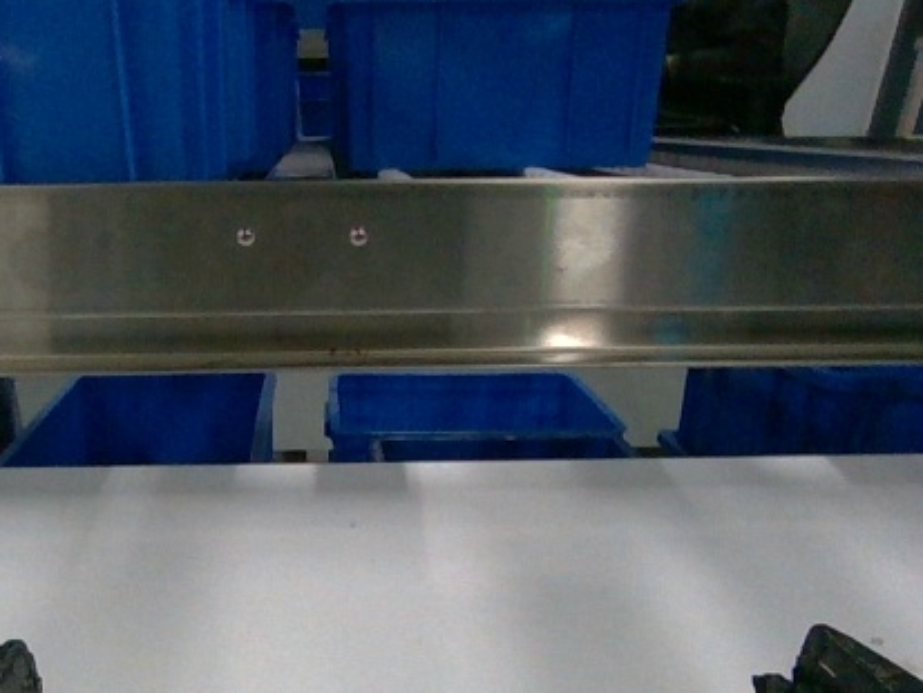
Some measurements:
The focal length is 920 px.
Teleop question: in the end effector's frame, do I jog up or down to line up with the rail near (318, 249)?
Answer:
Shift down.
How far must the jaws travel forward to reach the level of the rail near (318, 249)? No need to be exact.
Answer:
It's 38 cm.
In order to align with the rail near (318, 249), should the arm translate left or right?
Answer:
Left!
